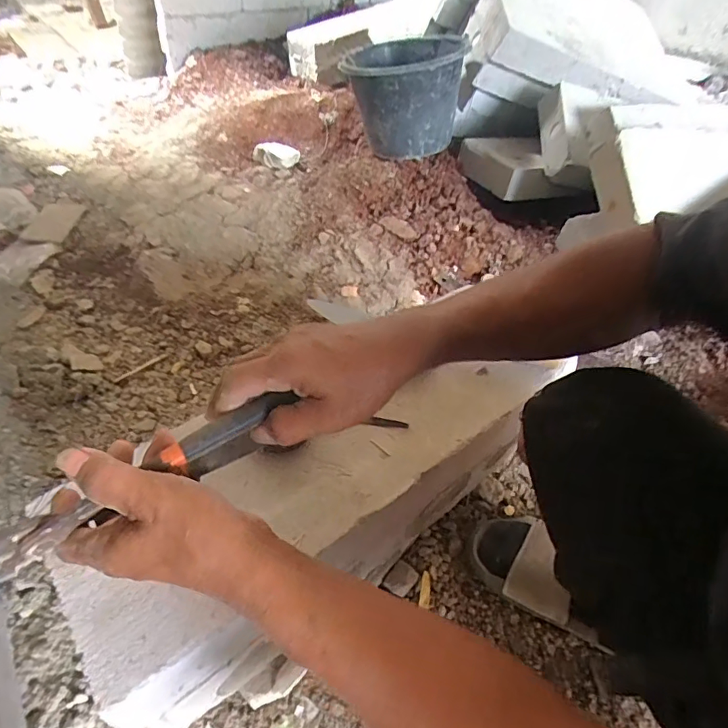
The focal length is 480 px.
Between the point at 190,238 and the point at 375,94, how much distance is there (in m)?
0.505

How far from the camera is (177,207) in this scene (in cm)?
114.2

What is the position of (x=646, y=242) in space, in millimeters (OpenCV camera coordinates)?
(188, -81, 321)

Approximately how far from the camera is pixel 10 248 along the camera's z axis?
3.447ft

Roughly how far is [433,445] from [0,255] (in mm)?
1050

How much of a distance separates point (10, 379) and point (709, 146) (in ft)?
4.428

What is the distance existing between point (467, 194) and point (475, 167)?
7.6 centimetres

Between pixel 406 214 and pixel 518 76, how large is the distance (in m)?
0.400

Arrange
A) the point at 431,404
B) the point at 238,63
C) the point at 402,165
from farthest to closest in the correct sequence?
1. the point at 238,63
2. the point at 402,165
3. the point at 431,404

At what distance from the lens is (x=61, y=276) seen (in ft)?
3.349

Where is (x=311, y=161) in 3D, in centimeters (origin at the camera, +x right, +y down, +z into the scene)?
(-14.0, -54.1, 129.2)

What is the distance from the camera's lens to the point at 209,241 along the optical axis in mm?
1089

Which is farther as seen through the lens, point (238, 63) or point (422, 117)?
point (238, 63)

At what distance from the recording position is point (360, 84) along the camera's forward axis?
3.142 feet

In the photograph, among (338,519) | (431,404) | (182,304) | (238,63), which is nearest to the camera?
(338,519)

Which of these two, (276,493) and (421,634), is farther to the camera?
(276,493)

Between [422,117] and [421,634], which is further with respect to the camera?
[422,117]

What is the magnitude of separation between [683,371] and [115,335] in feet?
3.478

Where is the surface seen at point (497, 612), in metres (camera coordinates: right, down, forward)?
(0.169, 0.315, 0.610)

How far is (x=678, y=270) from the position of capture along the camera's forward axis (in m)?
0.308

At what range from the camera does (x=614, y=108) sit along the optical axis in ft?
3.312

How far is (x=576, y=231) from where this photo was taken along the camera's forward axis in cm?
102.5

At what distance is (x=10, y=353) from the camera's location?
80.0 centimetres
